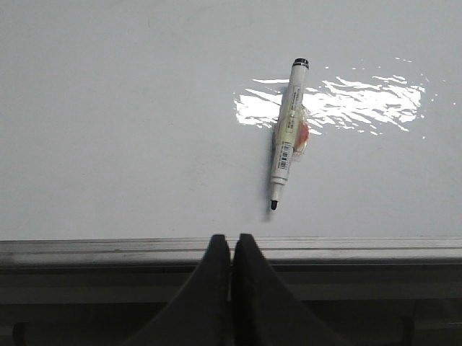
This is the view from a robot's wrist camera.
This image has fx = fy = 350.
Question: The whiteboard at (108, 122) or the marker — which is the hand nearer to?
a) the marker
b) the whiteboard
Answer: a)

